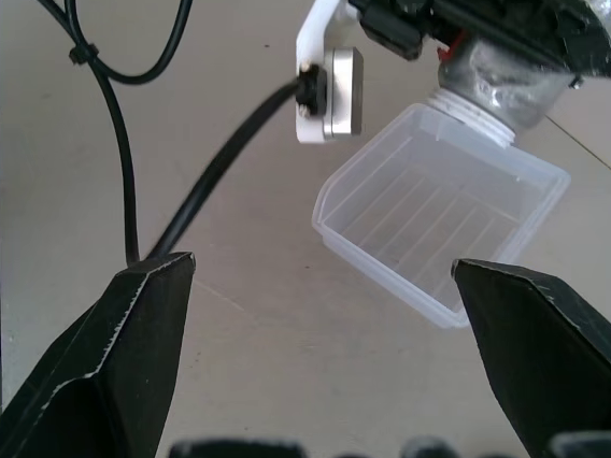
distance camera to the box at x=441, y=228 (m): 0.274
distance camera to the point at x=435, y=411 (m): 0.213
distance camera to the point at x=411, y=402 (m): 0.215
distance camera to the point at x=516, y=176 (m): 0.259
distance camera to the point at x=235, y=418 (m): 0.211
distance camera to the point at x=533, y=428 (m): 0.077
